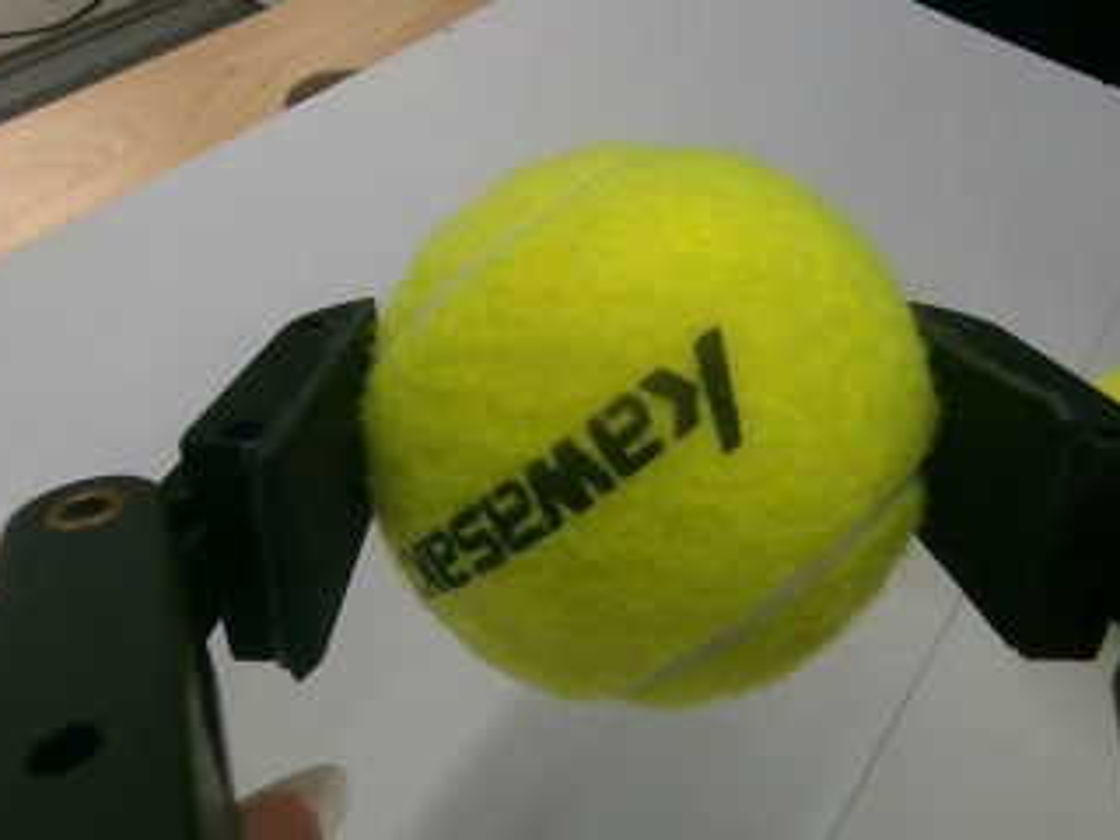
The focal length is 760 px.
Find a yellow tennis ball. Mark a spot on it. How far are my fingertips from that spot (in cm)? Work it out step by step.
Where the fingertips would meet: at (617, 387), depth ≈ 10.8 cm
Yellow tennis ball: at (649, 400), depth ≈ 7.9 cm
Ahead = object depth - fingertip depth = 7.9 - 10.8 = -2.9 cm
Right of the fingertips ≈ 0.2 cm
Down from the fingertips ≈ 0.3 cm
Straight-line distance = √(ahead² + right² + down²) = √((-2.9)² + 0.2² + 0.3²) = 2.9 cm
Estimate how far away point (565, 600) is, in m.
0.086
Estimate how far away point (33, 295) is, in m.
0.241
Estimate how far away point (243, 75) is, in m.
0.352
